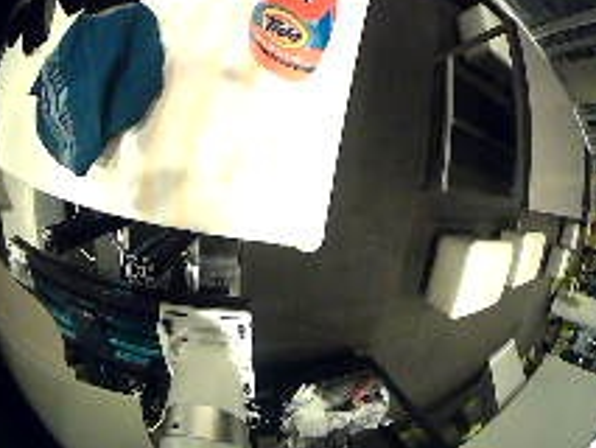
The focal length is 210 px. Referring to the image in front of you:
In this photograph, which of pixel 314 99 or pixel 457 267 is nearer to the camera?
pixel 314 99

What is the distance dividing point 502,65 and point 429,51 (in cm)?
66.2

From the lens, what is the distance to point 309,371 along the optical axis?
4.073 ft

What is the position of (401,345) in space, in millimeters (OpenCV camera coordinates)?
(712, 942, 1370)

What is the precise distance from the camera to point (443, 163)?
0.985 m

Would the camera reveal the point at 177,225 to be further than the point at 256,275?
No

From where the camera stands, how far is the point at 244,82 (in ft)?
0.972

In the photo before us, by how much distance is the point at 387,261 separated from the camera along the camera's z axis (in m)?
1.195

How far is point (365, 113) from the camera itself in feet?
3.280

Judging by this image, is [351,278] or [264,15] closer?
[264,15]

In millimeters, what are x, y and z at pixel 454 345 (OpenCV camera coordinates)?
(1393, 1248, 1553)

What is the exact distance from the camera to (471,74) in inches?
40.15

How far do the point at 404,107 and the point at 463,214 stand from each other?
903 mm

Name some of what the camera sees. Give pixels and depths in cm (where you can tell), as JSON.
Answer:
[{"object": "orange spray bottle", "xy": [295, 7], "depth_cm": 14.7}, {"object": "white table", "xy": [239, 152], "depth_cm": 32.0}, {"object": "crumpled blue cloth", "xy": [96, 85]}]

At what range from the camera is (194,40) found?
0.264m

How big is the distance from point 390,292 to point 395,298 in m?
0.072

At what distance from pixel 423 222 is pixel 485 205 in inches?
28.92

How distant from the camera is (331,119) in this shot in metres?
0.331
